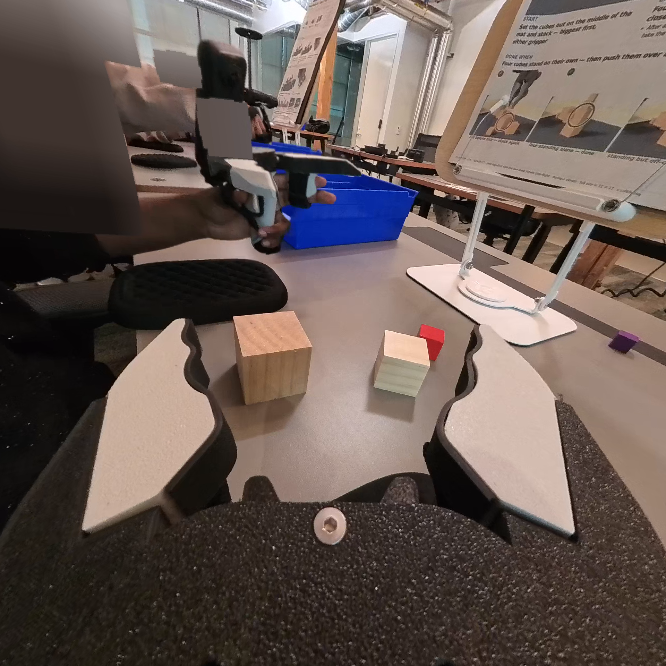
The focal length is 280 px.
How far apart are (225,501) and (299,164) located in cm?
33.1

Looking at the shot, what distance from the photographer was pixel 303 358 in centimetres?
21.2

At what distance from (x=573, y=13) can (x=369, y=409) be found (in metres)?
0.480

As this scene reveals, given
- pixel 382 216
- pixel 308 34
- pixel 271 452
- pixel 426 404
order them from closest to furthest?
pixel 271 452 < pixel 426 404 < pixel 382 216 < pixel 308 34

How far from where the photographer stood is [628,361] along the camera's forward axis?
35.5cm

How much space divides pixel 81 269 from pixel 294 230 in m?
0.292

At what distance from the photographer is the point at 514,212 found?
1.560m

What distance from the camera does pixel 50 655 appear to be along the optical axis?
0.039 meters

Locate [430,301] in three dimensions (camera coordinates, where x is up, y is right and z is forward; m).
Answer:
(0.046, 0.144, 0.410)

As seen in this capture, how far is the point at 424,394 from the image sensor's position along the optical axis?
0.256 m

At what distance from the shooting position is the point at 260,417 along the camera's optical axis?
8.30 inches

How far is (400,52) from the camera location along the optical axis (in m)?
4.720

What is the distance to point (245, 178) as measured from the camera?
0.774ft

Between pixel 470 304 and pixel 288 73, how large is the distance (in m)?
1.442

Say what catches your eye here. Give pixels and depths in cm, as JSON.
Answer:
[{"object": "similar board", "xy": [310, 61], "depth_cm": 110.1}]

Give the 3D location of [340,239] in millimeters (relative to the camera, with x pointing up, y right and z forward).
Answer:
(182, 14, 543)

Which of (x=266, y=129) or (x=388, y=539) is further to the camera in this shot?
(x=266, y=129)

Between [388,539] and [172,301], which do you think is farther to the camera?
[172,301]
